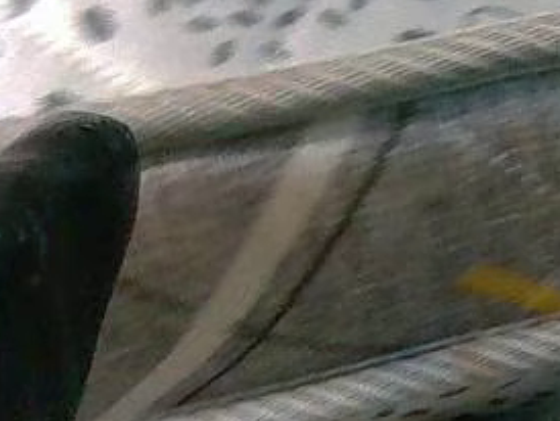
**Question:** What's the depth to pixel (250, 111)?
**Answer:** 140 millimetres

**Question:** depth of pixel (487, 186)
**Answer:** 147 millimetres

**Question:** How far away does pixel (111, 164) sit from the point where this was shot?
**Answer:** 98 millimetres

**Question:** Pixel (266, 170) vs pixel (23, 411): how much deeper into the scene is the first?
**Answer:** 67 millimetres

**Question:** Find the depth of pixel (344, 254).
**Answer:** 153 millimetres

